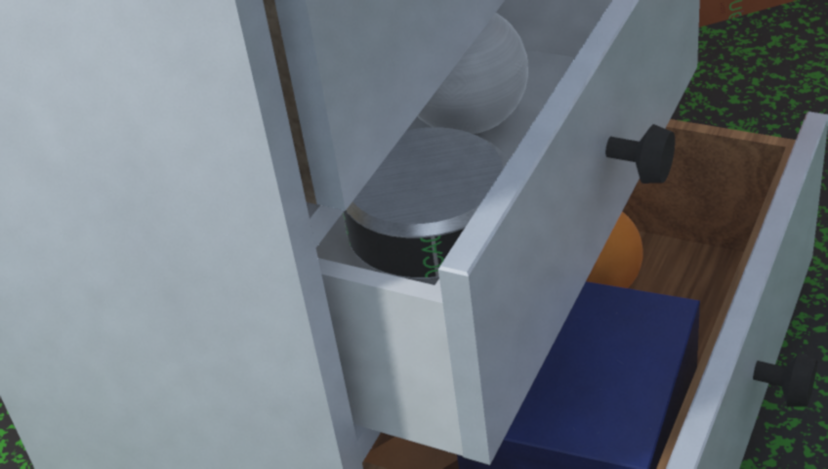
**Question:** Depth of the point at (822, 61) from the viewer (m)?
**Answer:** about 0.965 meters

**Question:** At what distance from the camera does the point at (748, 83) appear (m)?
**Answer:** about 0.953 meters

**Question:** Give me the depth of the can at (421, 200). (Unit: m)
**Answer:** about 0.606 meters

